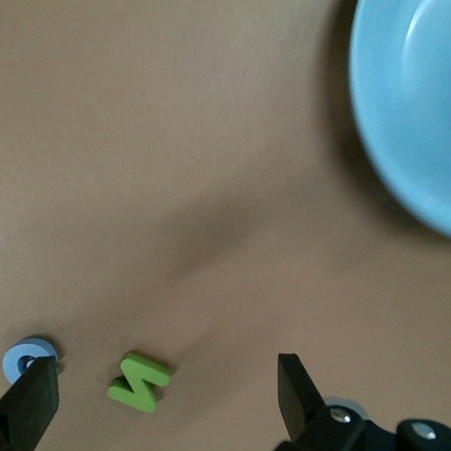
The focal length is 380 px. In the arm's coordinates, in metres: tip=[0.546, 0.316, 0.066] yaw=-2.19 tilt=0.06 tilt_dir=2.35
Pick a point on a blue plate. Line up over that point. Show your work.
Blue plate: at (422, 40)
Spot straight below the gripper: (174, 301)
Gap right in the image ~ 0.135 m
Gap up in the image ~ 0.148 m
Image right, in the arm's axes = (cos(yaw), sin(yaw)) = (cos(-2.19), sin(-2.19)) = (-0.580, -0.814)
Image up, in the arm's axes = (-sin(yaw), cos(yaw)) = (0.814, -0.580)
Move = gap right * image right + gap up * image up = 0.135 * (-0.580, -0.814) + 0.148 * (0.814, -0.580) = (0.042, -0.196) m
Target = tip + move = (0.546, 0.316) + (0.042, -0.196) = (0.588, 0.120) m
Distance to move = sqrt(0.042**2 + (-0.196)**2) = 0.200 m
Lined up before moving (within 0.02 m)? 0.200 >= 0.02, so no
